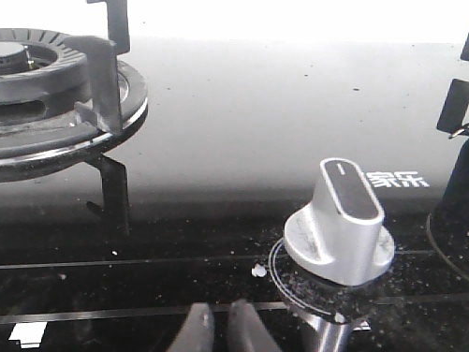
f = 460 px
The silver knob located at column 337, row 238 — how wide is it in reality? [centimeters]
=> 3.9 cm
